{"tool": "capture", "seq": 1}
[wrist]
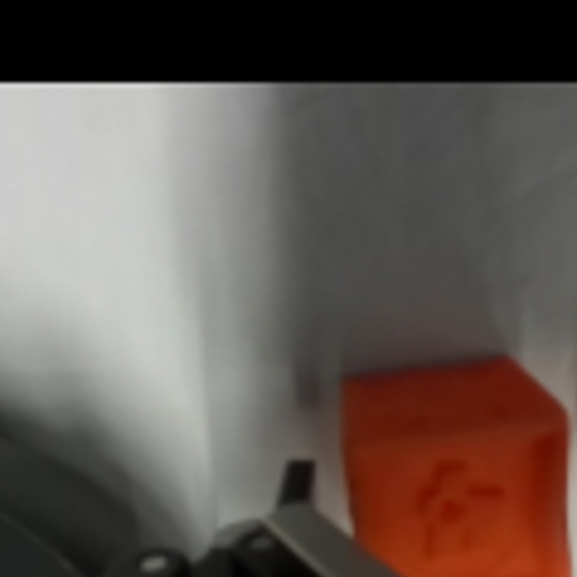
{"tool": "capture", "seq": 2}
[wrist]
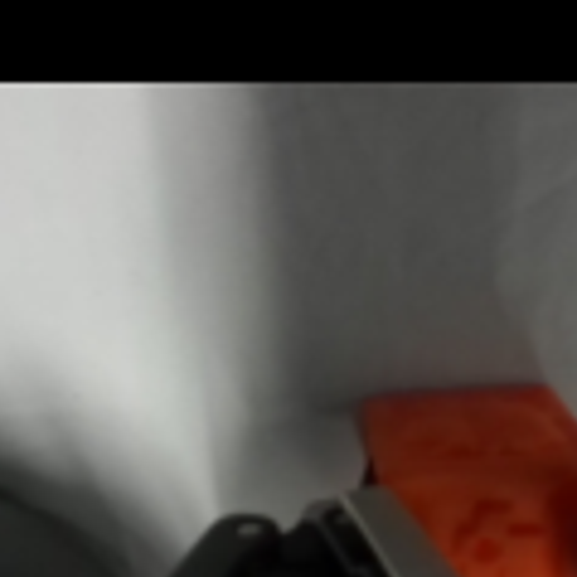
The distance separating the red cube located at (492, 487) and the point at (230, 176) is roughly 10.3 cm.
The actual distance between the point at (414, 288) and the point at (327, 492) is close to 6.7 cm.
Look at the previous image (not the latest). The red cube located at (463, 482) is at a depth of 13.5 cm.
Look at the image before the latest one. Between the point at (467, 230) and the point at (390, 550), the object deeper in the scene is the point at (467, 230).
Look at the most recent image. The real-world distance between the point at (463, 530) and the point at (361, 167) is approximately 9.6 cm.
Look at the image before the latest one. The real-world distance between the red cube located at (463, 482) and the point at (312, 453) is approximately 6.4 cm.
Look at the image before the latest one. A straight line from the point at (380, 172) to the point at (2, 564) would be 18.3 cm long.
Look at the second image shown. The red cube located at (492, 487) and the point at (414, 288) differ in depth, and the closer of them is the red cube located at (492, 487).
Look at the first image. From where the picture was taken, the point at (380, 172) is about 17.7 cm away.
